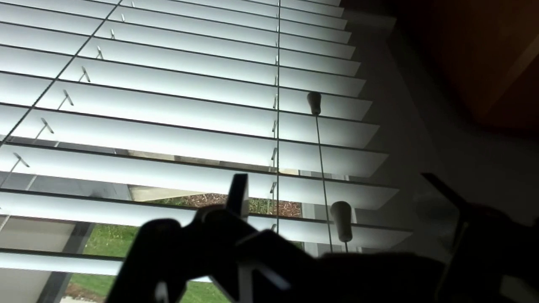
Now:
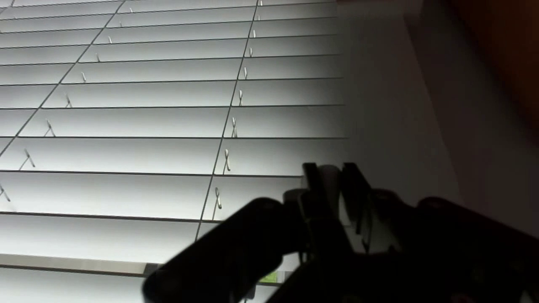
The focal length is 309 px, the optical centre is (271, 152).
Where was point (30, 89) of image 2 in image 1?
[79, 16]
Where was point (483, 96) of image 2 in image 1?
[437, 96]
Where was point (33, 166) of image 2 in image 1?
[98, 81]
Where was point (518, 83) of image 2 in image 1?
[460, 90]
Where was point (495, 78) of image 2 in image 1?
[444, 86]
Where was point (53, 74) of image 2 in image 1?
[99, 8]
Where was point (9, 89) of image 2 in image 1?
[56, 11]
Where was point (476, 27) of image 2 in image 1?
[431, 49]
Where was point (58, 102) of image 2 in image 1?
[112, 32]
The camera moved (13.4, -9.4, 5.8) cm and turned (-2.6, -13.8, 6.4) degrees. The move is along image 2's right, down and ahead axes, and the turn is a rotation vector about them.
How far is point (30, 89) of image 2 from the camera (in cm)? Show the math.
Same point in image 1: (79, 16)
Lens distortion: small
With the camera's turn undone = (79, 16) rotated by (2.6, 13.8, -6.4) degrees = (155, 32)
Parallax in x = 155 − 30 = 125 px
Pixels from centre = 155 − 271 = -116 px
Depth = (focal length × move right − pixels from centre × move ahead) / parallax = (309 × 13.4 − (-116) × 5.8) / 125 = (4140.6 − (-672.8)) / 125 = 4813.4 / 125 = 38.5 cm
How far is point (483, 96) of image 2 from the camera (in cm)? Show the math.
Same point in image 1: (437, 96)
Lens distortion: small
With the camera's turn undone = (437, 96) rotated by (2.6, 13.8, -6.4) degrees = (542, 43)
Parallax in x = 542 − 483 = 59 px
Pixels from centre = 542 − 271 = 271 px
Depth = (focal length × move right − pixels from centre × move ahead) / parallax = (309 × 13.4 − 271 × 5.8) / 59 = (4140.6 − 1571.8) / 59 = 2568.8 / 59 = 43.5 cm
